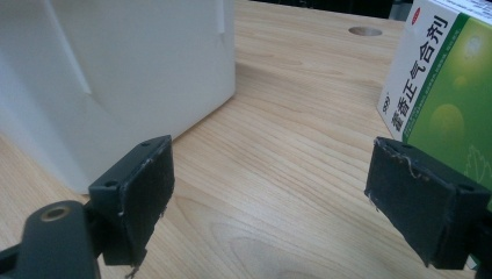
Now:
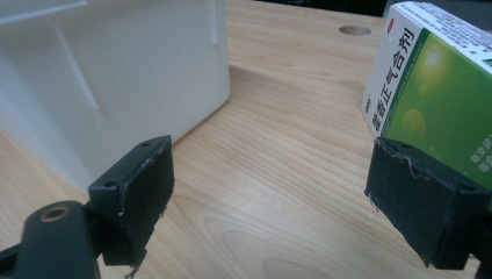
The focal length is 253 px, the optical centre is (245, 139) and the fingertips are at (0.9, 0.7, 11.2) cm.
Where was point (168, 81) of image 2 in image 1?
[171, 71]
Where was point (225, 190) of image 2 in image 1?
[232, 191]
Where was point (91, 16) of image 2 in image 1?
out of view
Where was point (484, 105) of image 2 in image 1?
out of view
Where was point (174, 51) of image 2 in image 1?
[178, 38]
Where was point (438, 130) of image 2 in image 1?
[481, 126]
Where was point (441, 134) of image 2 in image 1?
[486, 130]
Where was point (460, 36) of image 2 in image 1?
out of view
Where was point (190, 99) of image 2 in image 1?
[194, 92]
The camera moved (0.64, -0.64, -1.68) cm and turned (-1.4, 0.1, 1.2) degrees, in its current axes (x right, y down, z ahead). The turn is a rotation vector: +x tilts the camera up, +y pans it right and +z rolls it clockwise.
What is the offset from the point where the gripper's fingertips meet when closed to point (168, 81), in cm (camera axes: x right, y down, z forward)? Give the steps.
In image 1: (171, 71)
Lens distortion: small
With the camera's turn undone = (171, 71) rotated by (1.4, -0.1, -1.2) degrees = (169, 66)
Shift in y = 66 - 81 = -15 px
Pixels from centre = 66 - 139 = -73 px
Depth = (focal length × move down - pixels from centre × move ahead) / shift = (253 × (-0.64) - (-73) × (-1.68)) / (-15) = (-161.92 - 122.64) / (-15) = -284.56 / (-15) = 19.0 cm
Right of the camera = (x - centre x) × depth / focal length = (168 - 245) × 19.0 / 253 = -5.8 cm
Down from the camera = (y - centre y) × depth / focal length = (81 - 139) × 19.0 / 253 = -4.4 cm
From the fingertips = (right, down, depth) - fingertips = (-5.8, -4.4, 19.0) - (0.9, 0.7, 11.2) = (-6.7, -5.1, 7.8) cm
Is that point where the fingertips would close? no
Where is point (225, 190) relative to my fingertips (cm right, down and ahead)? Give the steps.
In image 1: (232, 191)
Lens distortion: small
With the camera's turn undone = (232, 191) rotated by (1.4, -0.1, -1.2) degrees = (233, 185)
Shift in x = 233 - 225 = 8 px, too small to triangulate
Estimated depth ≈ 17.8 cm
Right of the camera = (x - centre x) × depth / focal length = (225 - 245) × 17.8 / 253 = -1.4 cm
Down from the camera = (y - centre y) × depth / focal length = (190 - 139) × 17.8 / 253 = 3.6 cm
From the fingertips = (right, down, depth) - fingertips = (-1.4, 3.6, 17.8) - (0.9, 0.7, 11.2) = (-2.3, 2.9, 6.6) cm
Is that point where the fingertips would close? no
